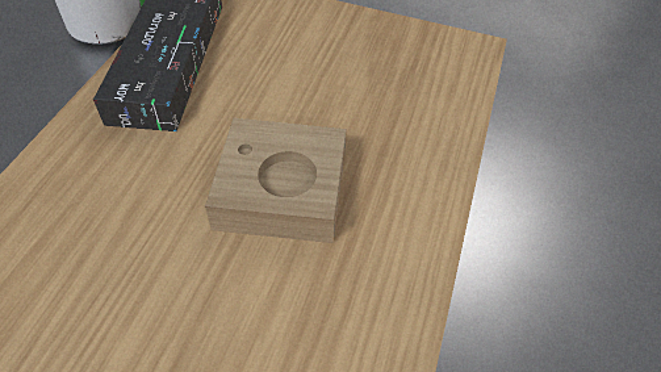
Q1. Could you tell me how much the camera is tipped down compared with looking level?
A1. 53 deg.

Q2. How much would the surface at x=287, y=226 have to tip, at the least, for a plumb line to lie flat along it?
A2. 0 deg.

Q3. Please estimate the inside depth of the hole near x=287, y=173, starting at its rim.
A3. 1 centimetre.

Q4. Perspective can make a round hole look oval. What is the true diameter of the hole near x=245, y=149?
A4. 1 centimetre.

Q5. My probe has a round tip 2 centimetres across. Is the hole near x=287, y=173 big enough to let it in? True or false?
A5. True.

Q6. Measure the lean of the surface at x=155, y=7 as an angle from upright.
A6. 90 deg.

